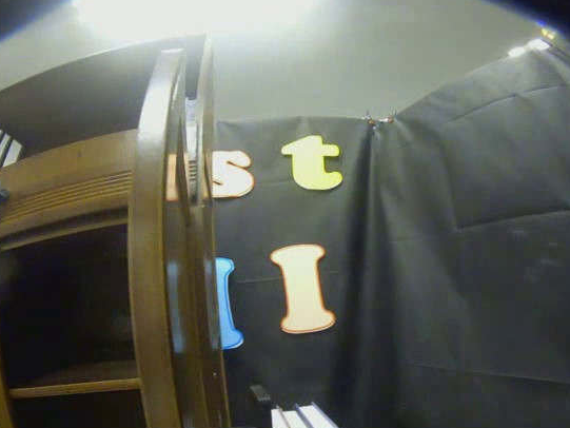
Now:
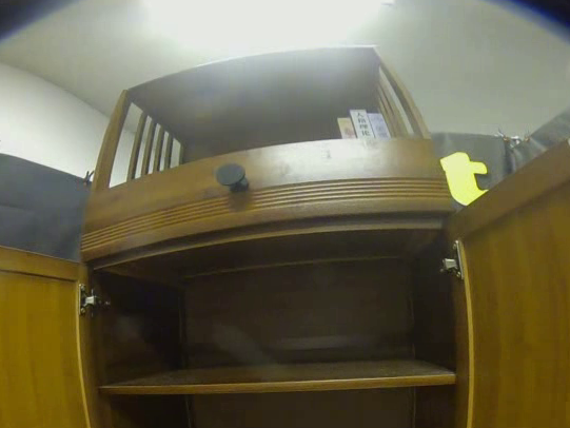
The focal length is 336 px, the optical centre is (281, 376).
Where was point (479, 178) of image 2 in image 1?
[329, 161]
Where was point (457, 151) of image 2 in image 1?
[311, 134]
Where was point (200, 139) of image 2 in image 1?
[38, 137]
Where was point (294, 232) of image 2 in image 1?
[36, 238]
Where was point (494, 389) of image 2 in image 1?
[201, 392]
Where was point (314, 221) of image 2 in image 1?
[52, 225]
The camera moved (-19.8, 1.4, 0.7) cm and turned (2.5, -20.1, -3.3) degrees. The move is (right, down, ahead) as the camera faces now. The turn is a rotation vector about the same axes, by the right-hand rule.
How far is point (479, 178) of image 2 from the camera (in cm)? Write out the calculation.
Match in image 1: (329, 161)
Lens distortion: too large to triangulate
Depth by eye ≈ 97.4 cm
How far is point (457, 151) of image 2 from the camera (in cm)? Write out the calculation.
Match in image 1: (311, 134)
Lens distortion: too large to triangulate
Depth by eye ≈ 100.1 cm
